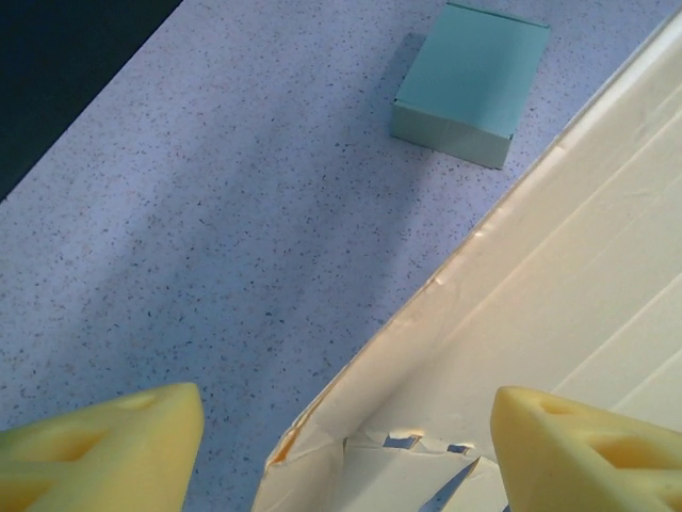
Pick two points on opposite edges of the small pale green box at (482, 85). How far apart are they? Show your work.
Physical size ≈ 10.4 cm
Opposite edges: (413, 62), (526, 100)
Apparent size = sqrt((526 - 413)^2 + (100 - 62)^2) = 119 px
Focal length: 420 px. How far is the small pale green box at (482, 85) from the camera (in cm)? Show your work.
Distance from the camera = focal length * physical size / apparent size = 420 * 10.4 / 119 = 36.7 cm
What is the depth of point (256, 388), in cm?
29.0
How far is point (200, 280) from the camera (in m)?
0.327
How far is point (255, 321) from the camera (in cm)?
31.1
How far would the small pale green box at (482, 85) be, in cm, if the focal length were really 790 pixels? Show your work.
Distance from the camera = focal length * physical size / apparent size = 790 * 10.4 / 119 = 69.0 cm
